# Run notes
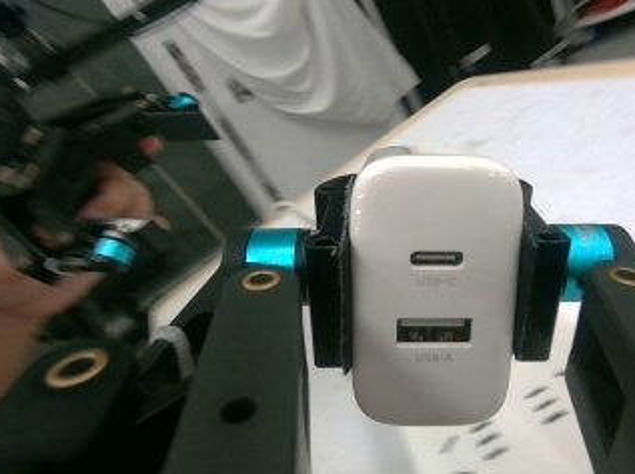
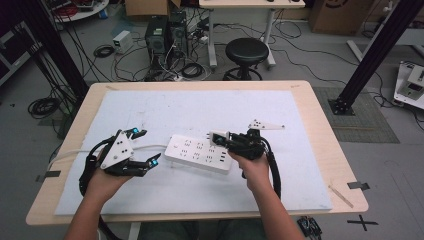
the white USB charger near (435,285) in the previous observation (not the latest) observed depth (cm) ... 9.0
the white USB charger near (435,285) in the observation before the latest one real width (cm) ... 3.4
